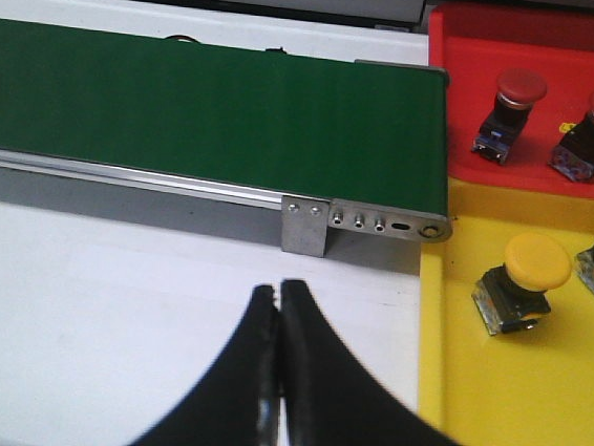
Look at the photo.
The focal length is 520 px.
* **the belt bracket left/right of gripper:** right
* **distance camera to the belt bracket:** 372 mm
